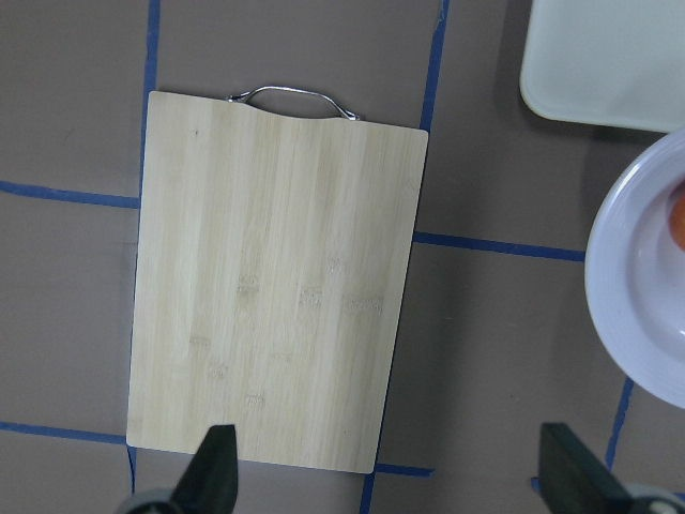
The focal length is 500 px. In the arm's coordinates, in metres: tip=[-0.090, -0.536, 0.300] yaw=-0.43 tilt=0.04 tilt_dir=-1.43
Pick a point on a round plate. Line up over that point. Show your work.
Round plate: at (634, 259)
Spot straight below the gripper: (353, 273)
Offset right in the picture ~ 0.249 m
Offset up in the picture ~ 0.010 m
Picture right, in the arm's axes = (cos(yaw), sin(yaw)) = (cos(-0.43), sin(-0.43)) = (0.909, -0.417)
Picture up, in the arm's axes = (-sin(yaw), cos(yaw)) = (0.417, 0.909)
Move = offset right * picture right + offset up * picture up = 0.249 * (0.909, -0.417) + 0.010 * (0.417, 0.909) = (0.231, -0.095) m
New position = tip + move = (-0.090, -0.536) + (0.231, -0.095) = (0.141, -0.631) m
Length of the move = sqrt(0.231**2 + (-0.095)**2) = 0.250 m
Lined up to begin with (within 0.02 m)? 0.250 >= 0.02, so no
